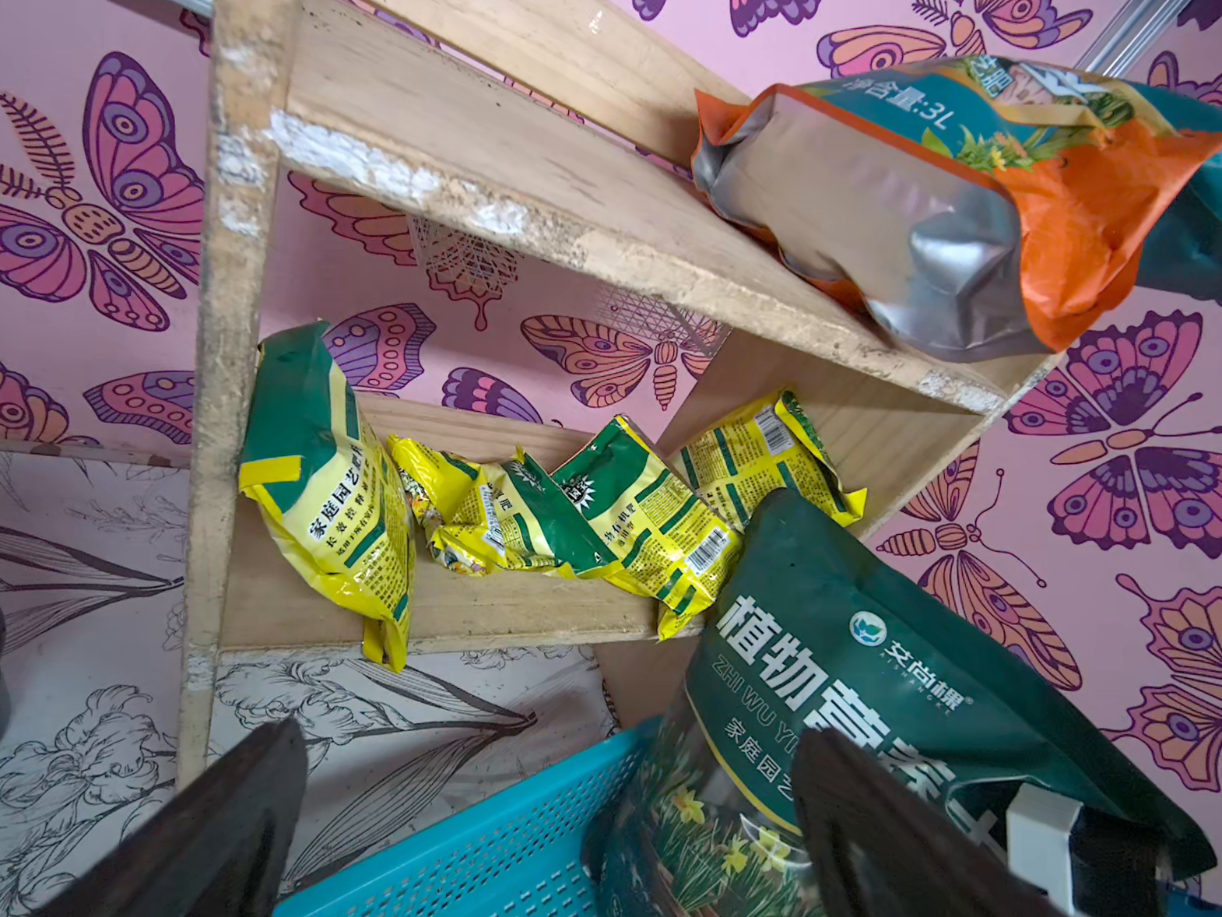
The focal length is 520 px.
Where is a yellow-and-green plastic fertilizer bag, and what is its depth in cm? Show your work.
Position in the image: (675, 546)
Endpoints: (578, 452), (712, 602)
Size in pixels = √((712 − 578)² + (602 − 452)²) = 201 px
Real size ≈ 14.2 cm
Depth = focal length × real size ÷ size in pixels = 520 × 14.2 ÷ 201 = 36.7 cm
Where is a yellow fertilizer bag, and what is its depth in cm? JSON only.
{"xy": [757, 452], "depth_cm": 40.0}
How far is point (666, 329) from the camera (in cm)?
66.0
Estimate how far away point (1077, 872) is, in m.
0.21
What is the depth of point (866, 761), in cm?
7.8
